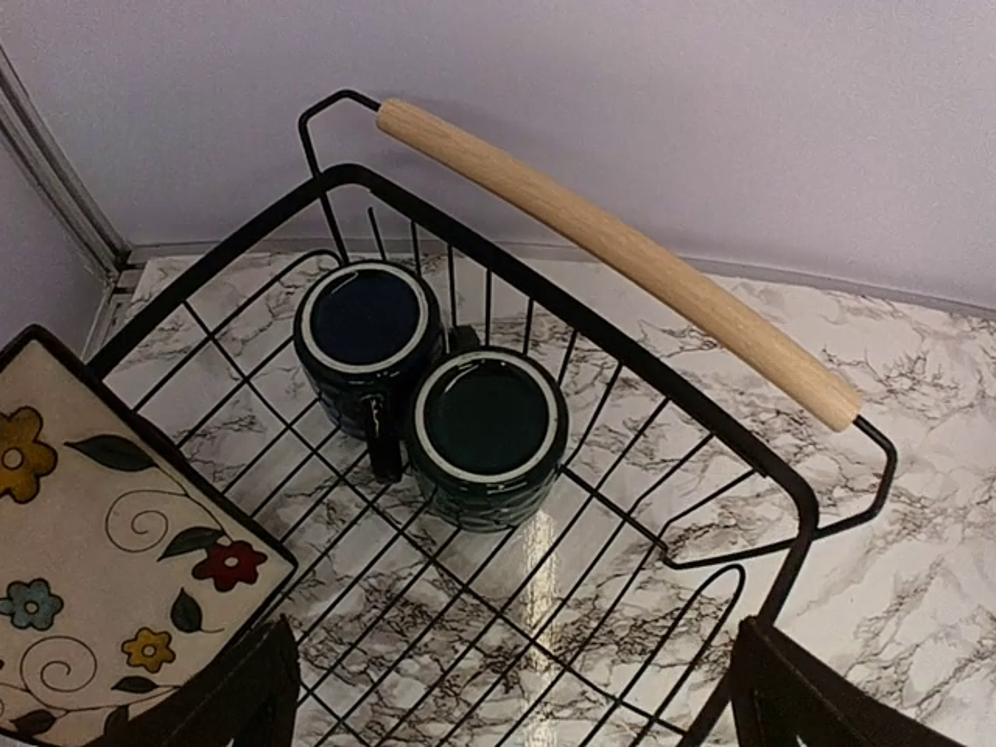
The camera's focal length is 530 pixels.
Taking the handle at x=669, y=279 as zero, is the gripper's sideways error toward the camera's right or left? left
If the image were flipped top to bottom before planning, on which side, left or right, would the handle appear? right
